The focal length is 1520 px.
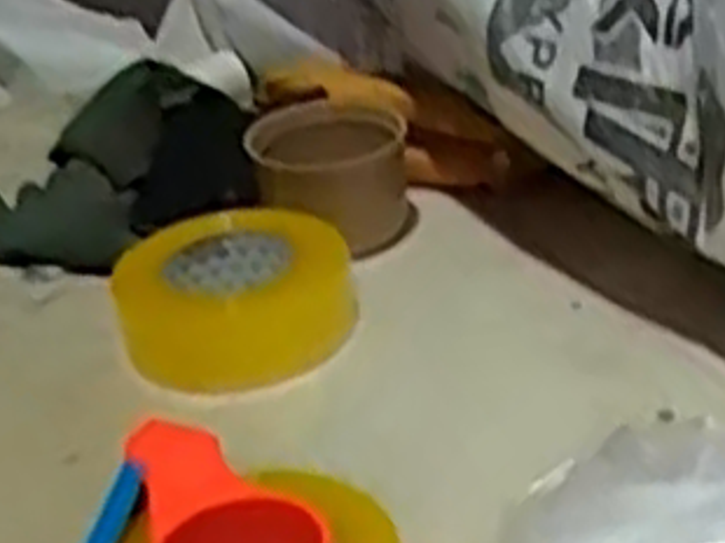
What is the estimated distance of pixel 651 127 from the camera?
0.784 m

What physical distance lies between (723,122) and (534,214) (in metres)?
0.217

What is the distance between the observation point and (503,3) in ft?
2.748

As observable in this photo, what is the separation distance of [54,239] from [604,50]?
0.350 metres

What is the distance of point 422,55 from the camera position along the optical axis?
93.3cm

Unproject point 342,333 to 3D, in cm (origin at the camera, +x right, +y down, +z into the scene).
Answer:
(-1.1, 3.4, 84.0)

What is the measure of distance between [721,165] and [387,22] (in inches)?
11.26

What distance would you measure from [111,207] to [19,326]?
0.326ft

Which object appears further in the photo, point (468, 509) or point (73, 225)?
point (73, 225)

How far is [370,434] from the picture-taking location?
0.781 metres

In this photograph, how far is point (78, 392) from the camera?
0.819 meters

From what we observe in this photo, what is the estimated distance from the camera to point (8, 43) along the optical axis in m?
1.072

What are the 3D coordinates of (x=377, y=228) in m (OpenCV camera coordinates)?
(0.009, -0.026, 0.921)

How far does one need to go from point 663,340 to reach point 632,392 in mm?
54

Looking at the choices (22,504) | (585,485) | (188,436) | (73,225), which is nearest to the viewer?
(585,485)

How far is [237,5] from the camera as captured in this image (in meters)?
1.100

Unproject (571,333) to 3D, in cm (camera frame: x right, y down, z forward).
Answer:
(11.5, 3.4, 82.9)

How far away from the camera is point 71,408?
80.8 centimetres

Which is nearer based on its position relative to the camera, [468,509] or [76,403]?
[468,509]

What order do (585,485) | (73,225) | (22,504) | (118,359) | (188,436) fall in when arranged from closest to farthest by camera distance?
(585,485) < (188,436) < (22,504) < (118,359) < (73,225)

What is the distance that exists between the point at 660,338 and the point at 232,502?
285 millimetres

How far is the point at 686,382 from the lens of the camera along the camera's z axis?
79.1 centimetres

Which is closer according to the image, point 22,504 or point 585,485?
point 585,485
